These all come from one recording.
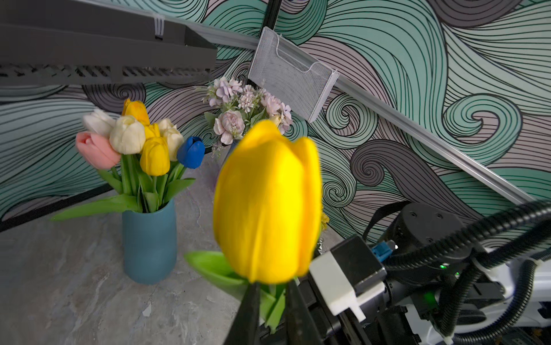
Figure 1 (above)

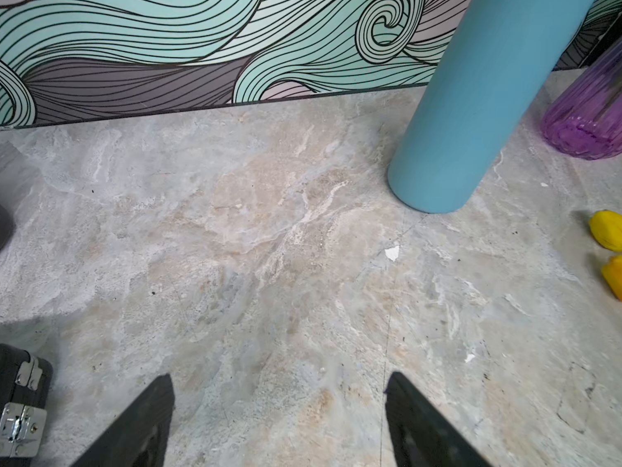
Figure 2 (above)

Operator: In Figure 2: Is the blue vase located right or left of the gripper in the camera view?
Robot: right
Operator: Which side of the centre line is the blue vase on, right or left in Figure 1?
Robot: left
